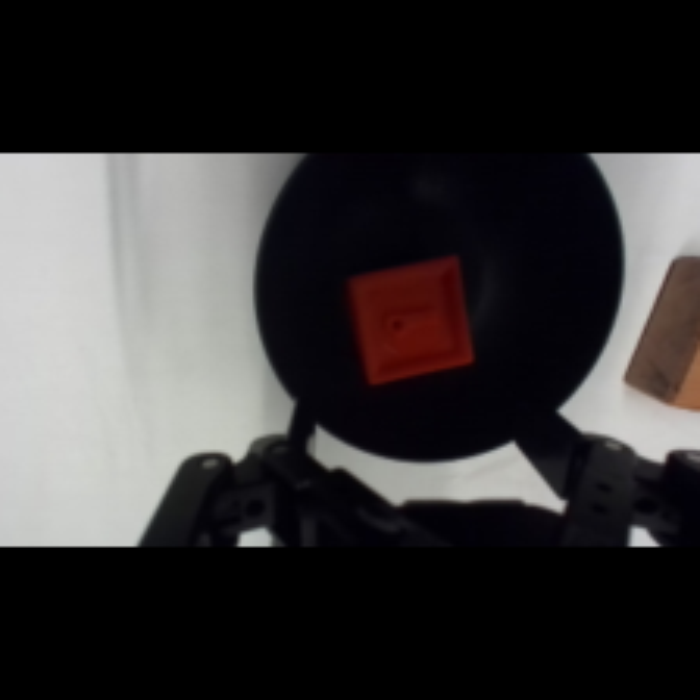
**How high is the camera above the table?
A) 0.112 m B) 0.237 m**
B)

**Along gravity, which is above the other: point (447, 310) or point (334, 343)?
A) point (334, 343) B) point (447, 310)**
B)

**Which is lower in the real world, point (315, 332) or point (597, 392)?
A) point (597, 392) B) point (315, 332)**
A)

